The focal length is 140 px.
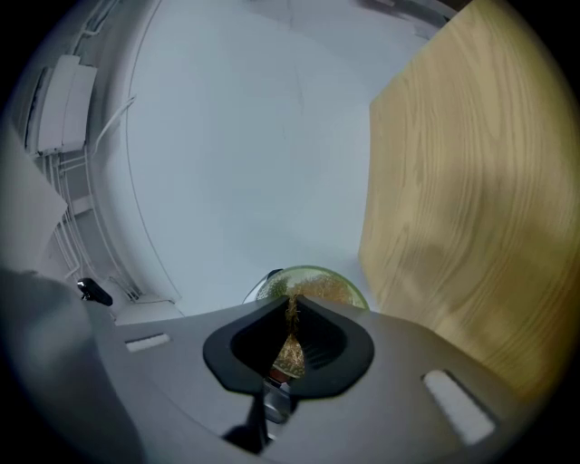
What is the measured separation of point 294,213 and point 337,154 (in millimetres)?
274

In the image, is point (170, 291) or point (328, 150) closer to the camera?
point (328, 150)

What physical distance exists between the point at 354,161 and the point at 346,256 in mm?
393

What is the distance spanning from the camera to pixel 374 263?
412mm

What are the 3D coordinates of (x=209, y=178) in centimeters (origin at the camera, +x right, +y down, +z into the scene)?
(-36.4, -22.5, 53.0)

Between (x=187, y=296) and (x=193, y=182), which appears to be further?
(x=187, y=296)

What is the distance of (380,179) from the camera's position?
36.1 centimetres

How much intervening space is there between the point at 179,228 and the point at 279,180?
0.662 m

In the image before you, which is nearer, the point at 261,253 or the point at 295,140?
the point at 295,140

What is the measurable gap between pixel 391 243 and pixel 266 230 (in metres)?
0.466

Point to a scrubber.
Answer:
(290,352)

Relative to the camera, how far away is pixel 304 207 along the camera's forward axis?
527 mm

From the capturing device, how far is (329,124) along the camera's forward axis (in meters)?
0.395

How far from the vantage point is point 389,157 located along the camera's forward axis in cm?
29.4

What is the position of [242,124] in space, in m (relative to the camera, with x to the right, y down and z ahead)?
(-0.189, -0.398, 0.429)

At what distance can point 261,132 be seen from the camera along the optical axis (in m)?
0.435

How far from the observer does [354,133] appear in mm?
394

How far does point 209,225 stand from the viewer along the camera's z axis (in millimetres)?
624
